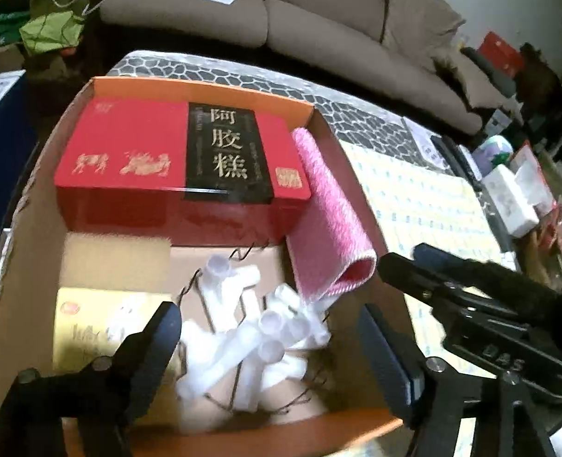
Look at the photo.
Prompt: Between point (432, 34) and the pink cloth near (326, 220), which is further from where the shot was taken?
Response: Point (432, 34).

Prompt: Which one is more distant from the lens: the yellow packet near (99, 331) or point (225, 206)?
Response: Point (225, 206).

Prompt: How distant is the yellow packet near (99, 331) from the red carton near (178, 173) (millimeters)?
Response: 117 millimeters.

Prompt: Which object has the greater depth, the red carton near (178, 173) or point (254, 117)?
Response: Point (254, 117).

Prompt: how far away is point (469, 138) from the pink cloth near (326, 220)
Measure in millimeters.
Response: 1566 millimeters.

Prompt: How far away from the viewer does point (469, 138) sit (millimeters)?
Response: 1285 millimeters.

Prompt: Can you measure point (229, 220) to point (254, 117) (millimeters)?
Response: 109 millimeters.

